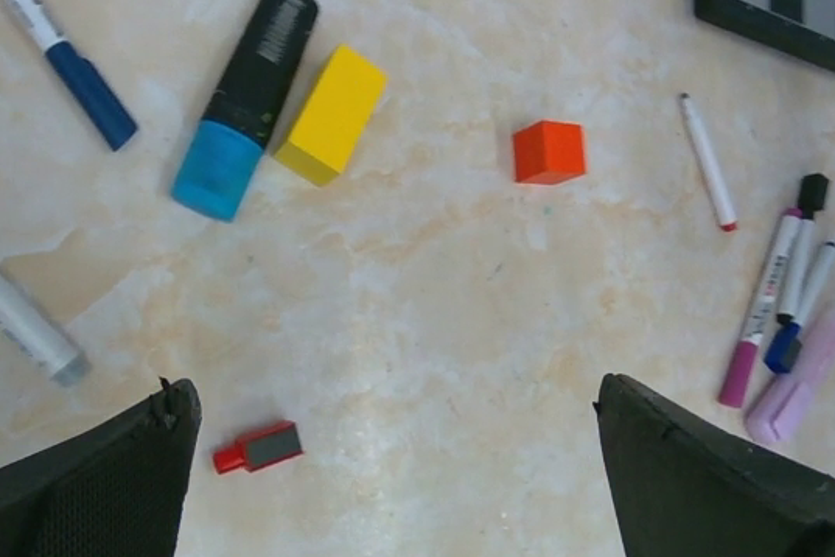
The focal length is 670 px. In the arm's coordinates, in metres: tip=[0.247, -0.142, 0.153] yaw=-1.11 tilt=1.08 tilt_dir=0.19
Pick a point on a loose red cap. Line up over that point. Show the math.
Loose red cap: pixel (257, 447)
Where the gripper would land: (249, 395)
Error right in the image ≈ 0.001 m
Error up in the image ≈ -0.019 m
Image right, in the arm's axes = (cos(yaw), sin(yaw)) = (cos(-1.11), sin(-1.11)) = (0.445, -0.896)
Image up, in the arm's axes = (-sin(yaw), cos(yaw)) = (0.896, 0.445)
Move = error right · image right + error up · image up = 0.001 · (0.445, -0.896) + (-0.019) · (0.896, 0.445) = (-0.017, -0.009) m
Target = tip + move = (0.247, -0.142) + (-0.017, -0.009) = (0.230, -0.151) m
Length of the move = √((-0.017)² + (-0.009)²) = 0.019 m
Lined up before moving (within 0.02 m)? 0.019 < 0.02, so yes
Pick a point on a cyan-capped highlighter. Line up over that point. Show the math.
Cyan-capped highlighter: pixel (246, 98)
Where the gripper would land: (249, 395)
Error right in the image ≈ -0.012 m
Error up in the image ≈ 0.116 m
Image right, in the arm's axes = (cos(yaw), sin(yaw)) = (cos(-1.11), sin(-1.11)) = (0.445, -0.896)
Image up, in the arm's axes = (-sin(yaw), cos(yaw)) = (0.896, 0.445)
Move = error right · image right + error up · image up = -0.012 · (0.445, -0.896) + 0.116 · (0.896, 0.445) = (0.099, 0.062) m
Target = tip + move = (0.247, -0.142) + (0.099, 0.062) = (0.346, -0.080) m
Length of the move = √(0.099² + 0.062²) = 0.117 m
Lined up before moving (within 0.02 m)? 0.117 ≥ 0.02, so no
